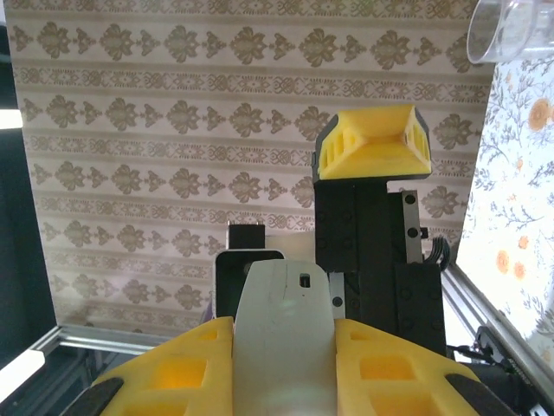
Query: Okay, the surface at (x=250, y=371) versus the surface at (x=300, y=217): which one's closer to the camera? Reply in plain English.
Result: The surface at (x=250, y=371) is closer.
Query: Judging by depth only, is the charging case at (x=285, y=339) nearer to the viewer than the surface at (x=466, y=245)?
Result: Yes
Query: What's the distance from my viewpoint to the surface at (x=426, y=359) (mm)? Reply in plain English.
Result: It's about 67 mm away.
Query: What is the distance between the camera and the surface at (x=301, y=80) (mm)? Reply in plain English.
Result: Roughly 660 mm from the viewpoint.
